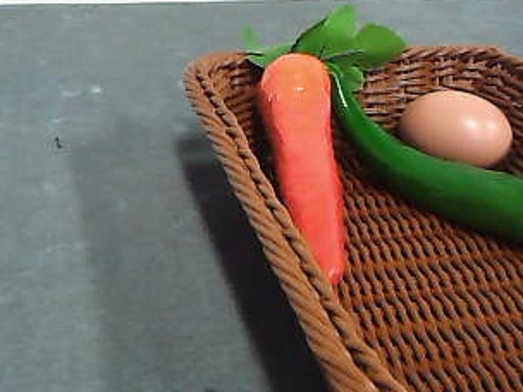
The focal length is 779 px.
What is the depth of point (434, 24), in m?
0.701
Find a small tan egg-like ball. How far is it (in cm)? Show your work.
Location: (454, 127)
Opposite edges: (404, 113), (510, 139)
Size in the image = √((510 - 404)² + (139 - 113)²) = 109 px
True size ≈ 5.7 cm
Depth = focal length · true size / size in the image = 779 · 5.7 / 109 = 40.7 cm
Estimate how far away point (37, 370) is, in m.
0.307
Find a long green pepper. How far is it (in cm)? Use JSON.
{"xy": [468, 191], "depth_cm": 37.1}
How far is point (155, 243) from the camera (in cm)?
38.7
